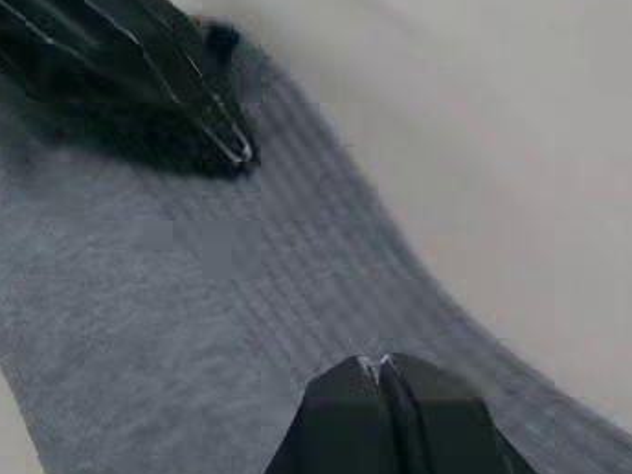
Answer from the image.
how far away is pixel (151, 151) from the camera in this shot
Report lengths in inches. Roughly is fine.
Somewhere near 6 inches.
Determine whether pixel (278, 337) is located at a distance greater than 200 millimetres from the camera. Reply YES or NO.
NO
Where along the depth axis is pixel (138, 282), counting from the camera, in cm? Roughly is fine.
Looks like 13 centimetres.
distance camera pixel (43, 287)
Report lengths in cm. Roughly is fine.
I'd estimate 13 centimetres.
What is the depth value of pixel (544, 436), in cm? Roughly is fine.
Maybe 10 centimetres.
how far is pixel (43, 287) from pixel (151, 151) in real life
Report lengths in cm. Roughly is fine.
Approximately 4 centimetres.
